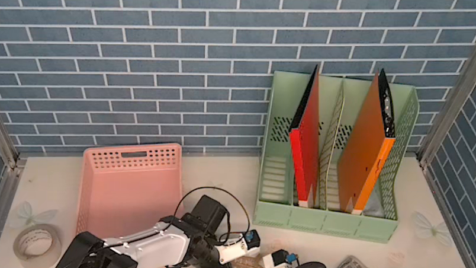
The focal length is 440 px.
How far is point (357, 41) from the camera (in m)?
1.002
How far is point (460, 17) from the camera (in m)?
0.958
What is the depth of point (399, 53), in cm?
102.4
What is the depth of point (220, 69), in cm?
105.7
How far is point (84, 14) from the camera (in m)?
0.949
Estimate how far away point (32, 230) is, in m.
1.026
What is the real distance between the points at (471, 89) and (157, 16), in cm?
77.9
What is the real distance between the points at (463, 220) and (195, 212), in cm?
74.1
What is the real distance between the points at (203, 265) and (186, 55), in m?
0.495
